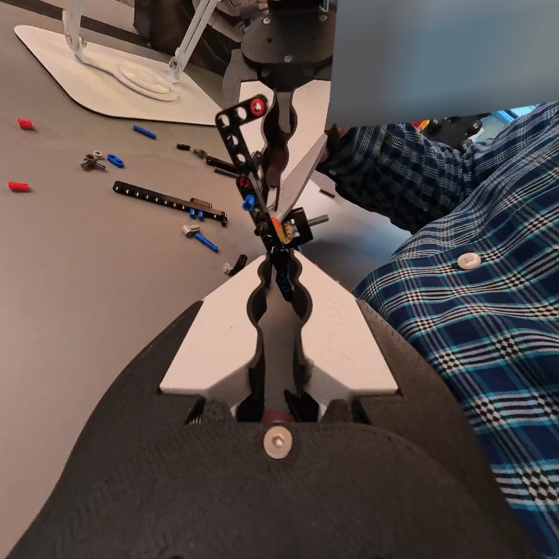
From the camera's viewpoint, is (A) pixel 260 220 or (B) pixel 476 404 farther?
(A) pixel 260 220

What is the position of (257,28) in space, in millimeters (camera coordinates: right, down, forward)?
(-16, -182, 170)

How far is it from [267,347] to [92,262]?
0.475ft

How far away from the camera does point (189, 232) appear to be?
21.8 cm

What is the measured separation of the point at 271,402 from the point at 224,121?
174mm

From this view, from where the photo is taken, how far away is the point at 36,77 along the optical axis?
0.803 feet

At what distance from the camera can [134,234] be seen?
196mm

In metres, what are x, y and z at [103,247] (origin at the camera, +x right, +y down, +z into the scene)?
(-0.133, -0.024, 0.177)

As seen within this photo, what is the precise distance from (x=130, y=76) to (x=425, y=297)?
0.437m

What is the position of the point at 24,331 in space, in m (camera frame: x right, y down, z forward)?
(-0.141, 0.029, 0.130)

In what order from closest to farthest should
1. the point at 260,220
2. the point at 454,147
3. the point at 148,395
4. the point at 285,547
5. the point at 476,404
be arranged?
the point at 285,547, the point at 148,395, the point at 476,404, the point at 260,220, the point at 454,147

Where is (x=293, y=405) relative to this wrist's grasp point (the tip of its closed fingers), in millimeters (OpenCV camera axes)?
(10, 109, 21)

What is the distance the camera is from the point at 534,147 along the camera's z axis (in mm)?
198

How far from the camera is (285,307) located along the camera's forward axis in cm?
23.0

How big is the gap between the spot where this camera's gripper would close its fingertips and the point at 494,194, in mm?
155

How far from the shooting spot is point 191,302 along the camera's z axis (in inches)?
7.36

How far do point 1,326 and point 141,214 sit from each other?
12.2 cm

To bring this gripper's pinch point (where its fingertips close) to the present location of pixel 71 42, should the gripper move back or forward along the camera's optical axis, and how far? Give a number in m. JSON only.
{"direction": "forward", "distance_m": 0.123}

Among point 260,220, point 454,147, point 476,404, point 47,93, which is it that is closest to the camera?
point 476,404

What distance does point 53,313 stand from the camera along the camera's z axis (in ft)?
0.460

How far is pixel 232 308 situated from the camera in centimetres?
9.0

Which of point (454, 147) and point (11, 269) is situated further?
point (454, 147)

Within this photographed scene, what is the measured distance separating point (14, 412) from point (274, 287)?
0.184 m

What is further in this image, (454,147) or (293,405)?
(454,147)

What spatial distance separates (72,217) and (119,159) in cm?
8.5

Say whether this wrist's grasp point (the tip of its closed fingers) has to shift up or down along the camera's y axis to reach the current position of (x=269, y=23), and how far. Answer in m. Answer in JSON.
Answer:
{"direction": "up", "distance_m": 0.171}

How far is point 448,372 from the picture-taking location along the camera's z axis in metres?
0.099
